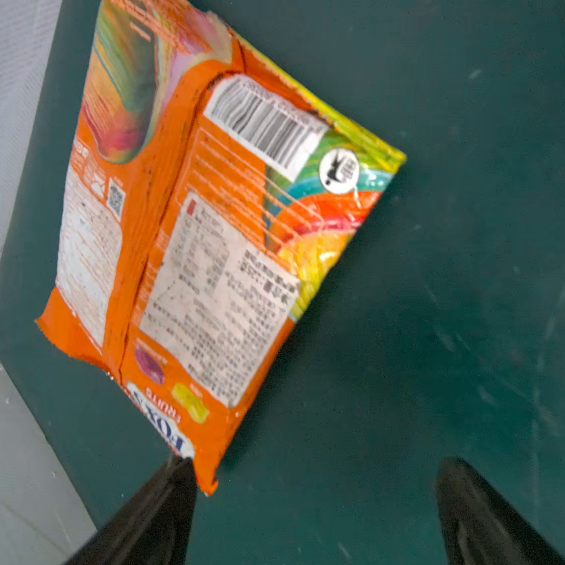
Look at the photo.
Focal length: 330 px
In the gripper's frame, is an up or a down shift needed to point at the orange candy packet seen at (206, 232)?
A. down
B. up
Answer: B. up
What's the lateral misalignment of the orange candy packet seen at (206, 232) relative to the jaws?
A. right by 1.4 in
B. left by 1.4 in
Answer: B. left by 1.4 in
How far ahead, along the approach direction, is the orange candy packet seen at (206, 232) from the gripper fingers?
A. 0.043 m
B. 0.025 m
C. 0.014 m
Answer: A. 0.043 m
